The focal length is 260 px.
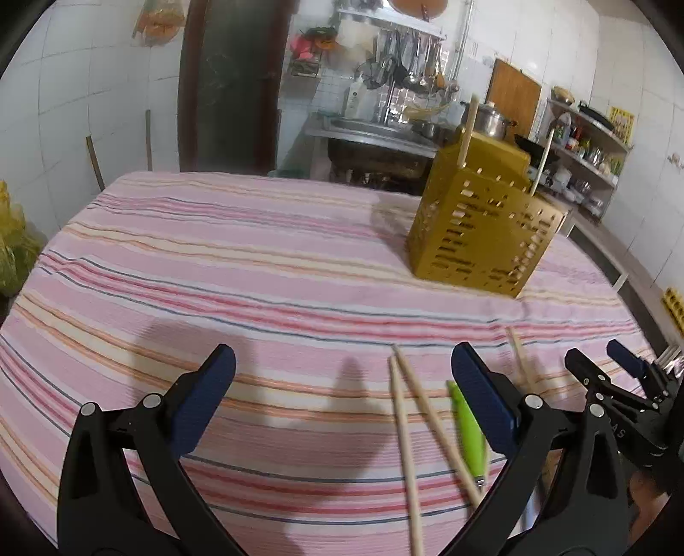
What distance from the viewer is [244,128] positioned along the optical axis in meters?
1.29

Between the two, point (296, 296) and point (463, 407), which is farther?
point (296, 296)

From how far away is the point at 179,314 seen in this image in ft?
0.60

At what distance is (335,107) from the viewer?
125.0 cm

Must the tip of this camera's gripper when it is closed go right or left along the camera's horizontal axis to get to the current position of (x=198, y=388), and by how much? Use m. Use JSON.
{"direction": "left", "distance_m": 0.049}

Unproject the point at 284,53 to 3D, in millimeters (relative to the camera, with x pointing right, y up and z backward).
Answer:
(-309, 1170, -1027)

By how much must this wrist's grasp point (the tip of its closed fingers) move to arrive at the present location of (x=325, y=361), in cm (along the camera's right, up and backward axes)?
(-1.2, -2.9, -5.3)

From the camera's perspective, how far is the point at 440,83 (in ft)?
3.62

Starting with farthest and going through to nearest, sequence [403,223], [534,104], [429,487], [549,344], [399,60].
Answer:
[534,104]
[399,60]
[403,223]
[549,344]
[429,487]

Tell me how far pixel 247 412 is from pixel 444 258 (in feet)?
0.76

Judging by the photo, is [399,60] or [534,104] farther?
[534,104]

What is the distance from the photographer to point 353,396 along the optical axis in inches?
6.50

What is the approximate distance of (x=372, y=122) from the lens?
1254 mm

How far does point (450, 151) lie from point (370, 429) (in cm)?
27.4

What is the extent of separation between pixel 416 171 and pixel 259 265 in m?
1.00

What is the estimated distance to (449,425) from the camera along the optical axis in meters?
0.15

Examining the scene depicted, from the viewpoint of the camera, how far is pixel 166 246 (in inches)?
9.31

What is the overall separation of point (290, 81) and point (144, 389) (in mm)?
1498

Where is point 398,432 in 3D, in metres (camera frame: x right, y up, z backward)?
(0.037, -0.105, -0.148)

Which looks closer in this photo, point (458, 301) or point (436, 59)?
point (458, 301)

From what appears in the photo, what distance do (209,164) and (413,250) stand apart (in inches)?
62.09

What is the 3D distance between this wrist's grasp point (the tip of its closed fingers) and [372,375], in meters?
0.07

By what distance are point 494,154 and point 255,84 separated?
1.42m

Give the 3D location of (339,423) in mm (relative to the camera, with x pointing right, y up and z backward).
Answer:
(-2, -96, -149)

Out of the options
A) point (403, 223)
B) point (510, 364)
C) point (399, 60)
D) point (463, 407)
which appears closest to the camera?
point (463, 407)

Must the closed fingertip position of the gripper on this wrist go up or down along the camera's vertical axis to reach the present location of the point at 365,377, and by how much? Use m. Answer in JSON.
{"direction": "down", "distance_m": 0.040}

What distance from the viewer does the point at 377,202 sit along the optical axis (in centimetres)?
39.5
